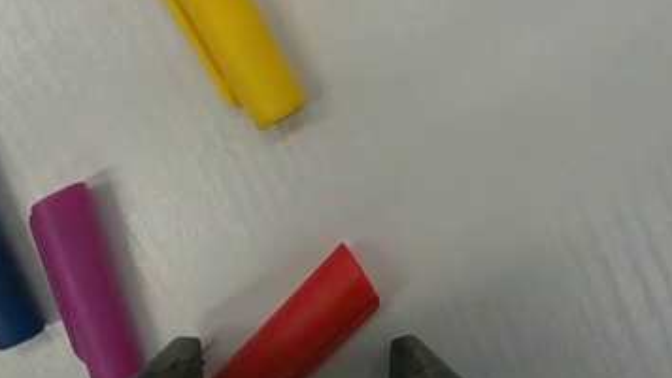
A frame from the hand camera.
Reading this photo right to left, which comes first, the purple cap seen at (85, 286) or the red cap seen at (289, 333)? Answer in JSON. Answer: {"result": "the red cap"}
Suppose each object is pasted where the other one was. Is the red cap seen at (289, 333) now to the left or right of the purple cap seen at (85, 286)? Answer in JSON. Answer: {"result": "left"}
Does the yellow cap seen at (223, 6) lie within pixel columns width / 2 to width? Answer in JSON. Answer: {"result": "no"}
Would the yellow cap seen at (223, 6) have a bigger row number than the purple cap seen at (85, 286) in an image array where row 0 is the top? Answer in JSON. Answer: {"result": "no"}
